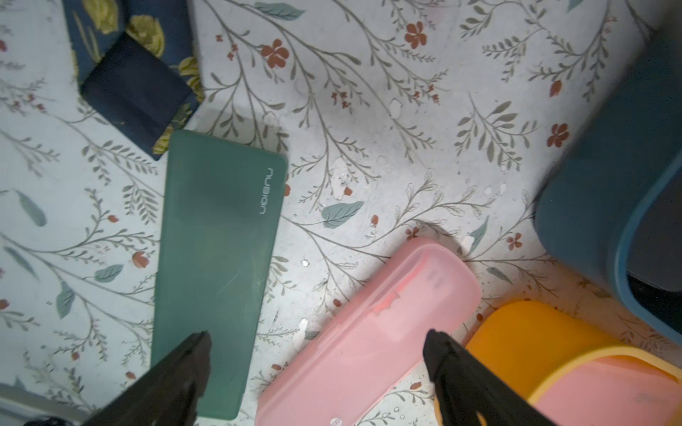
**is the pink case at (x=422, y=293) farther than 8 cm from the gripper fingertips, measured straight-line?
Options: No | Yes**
Yes

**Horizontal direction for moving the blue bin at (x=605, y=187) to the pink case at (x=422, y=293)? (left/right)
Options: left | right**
left

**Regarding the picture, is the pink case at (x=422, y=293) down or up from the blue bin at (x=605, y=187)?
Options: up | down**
down

